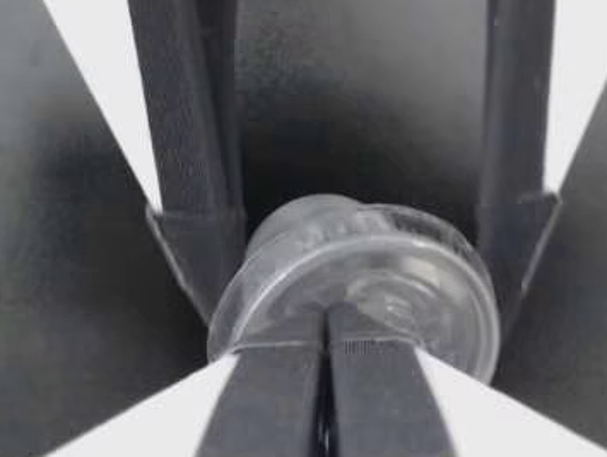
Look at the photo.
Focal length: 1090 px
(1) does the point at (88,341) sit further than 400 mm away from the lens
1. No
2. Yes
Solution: 1
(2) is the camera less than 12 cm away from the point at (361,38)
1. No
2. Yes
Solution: 1
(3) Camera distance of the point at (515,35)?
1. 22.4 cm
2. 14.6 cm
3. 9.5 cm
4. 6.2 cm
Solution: 2
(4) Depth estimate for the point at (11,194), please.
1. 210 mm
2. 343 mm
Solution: 1
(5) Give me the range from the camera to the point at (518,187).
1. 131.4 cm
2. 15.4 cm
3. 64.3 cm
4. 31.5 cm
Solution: 2
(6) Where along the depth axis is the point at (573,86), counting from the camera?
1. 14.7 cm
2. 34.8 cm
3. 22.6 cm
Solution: 1
